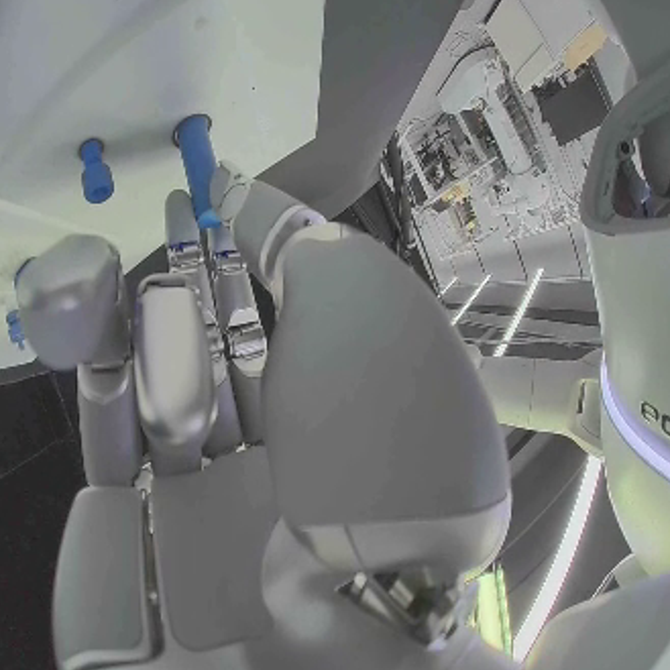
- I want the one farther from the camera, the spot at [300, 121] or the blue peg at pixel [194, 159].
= spot at [300, 121]
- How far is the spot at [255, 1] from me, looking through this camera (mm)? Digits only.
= 70
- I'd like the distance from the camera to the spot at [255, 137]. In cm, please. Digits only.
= 15.6
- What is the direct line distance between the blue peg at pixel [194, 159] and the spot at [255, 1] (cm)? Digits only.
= 6.3
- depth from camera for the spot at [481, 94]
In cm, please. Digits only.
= 201.3
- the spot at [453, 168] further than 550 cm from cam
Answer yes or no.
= no
